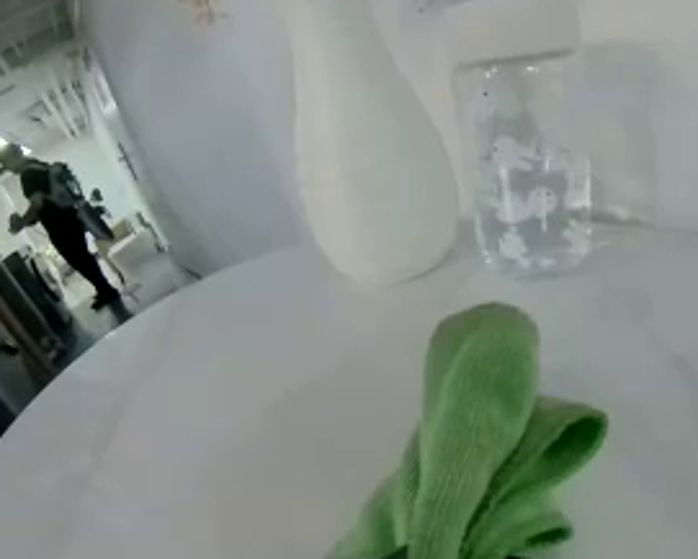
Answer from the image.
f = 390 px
Between point (336, 140) and the cloth @ (472, 426), what's the distance in cm? Just the number. -> 18.2
From this vantage point, how far off is the cloth @ (472, 426) in cm? Just the number. -> 9.1
From where this photo was taken, how far away is point (379, 240) in cm? Just the number. -> 24.3
Any idea how far point (534, 9) is from point (171, 186) in cm? Just the number. -> 206.3
